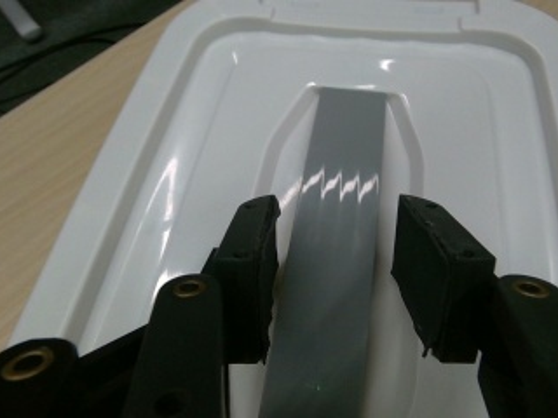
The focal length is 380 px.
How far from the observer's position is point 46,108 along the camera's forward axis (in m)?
0.347

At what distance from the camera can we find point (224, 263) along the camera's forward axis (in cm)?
7.8

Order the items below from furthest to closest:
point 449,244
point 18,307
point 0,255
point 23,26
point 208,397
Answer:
1. point 23,26
2. point 0,255
3. point 18,307
4. point 449,244
5. point 208,397

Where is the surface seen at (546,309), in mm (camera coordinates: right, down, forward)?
(46, 17, 61)

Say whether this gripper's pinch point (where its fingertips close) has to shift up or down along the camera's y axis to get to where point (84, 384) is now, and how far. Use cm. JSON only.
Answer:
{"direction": "down", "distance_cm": 2.0}

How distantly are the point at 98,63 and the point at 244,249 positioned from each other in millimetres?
358

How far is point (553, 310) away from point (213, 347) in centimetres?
5.7

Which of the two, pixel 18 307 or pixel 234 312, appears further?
pixel 18 307

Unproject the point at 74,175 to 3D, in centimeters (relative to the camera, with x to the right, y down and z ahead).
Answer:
(-16.1, -2.7, 30.9)

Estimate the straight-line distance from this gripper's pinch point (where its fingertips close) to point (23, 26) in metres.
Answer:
1.730

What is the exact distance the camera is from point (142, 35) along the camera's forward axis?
1.238 ft

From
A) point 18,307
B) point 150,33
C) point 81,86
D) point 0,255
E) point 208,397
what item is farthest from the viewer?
point 150,33

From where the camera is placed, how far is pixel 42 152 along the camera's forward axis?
1.063 feet

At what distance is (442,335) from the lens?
7.6 centimetres

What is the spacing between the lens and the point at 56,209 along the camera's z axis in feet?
0.969

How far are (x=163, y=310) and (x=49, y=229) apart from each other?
26.6cm

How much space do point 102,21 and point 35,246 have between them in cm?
144.9

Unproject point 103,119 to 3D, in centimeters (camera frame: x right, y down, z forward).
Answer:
(-14.9, -7.7, 33.3)

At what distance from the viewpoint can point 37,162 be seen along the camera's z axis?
0.320 m

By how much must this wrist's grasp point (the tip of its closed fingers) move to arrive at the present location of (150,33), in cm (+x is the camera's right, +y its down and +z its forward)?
(-14.2, -17.9, 26.5)

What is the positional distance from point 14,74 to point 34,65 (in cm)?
6.8

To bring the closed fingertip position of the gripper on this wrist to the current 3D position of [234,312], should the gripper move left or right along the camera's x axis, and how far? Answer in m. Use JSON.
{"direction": "left", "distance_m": 0.027}

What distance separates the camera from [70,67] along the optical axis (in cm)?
135.0

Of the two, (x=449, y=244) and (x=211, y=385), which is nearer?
(x=211, y=385)

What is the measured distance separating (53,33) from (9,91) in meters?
0.284

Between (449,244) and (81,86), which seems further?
(81,86)

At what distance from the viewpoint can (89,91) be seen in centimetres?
35.0
